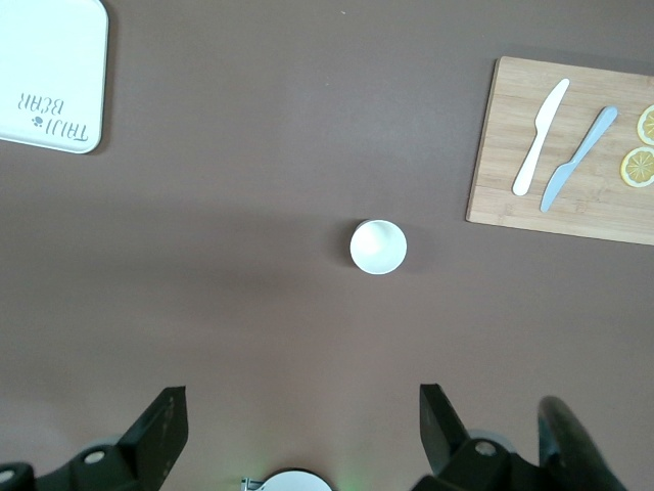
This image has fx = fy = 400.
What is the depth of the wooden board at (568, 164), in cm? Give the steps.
Real size ≈ 23.8 cm
Edge pixels: (560, 232), (581, 68)
Size in pixels = √((581 - 560)² + (232 - 68)²) = 165 px
Depth = focal length × real size / size in pixels = 400 × 23.8 / 165 = 57.7 cm
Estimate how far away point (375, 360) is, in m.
0.660
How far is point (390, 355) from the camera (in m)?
0.659
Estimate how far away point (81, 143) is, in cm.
58.6
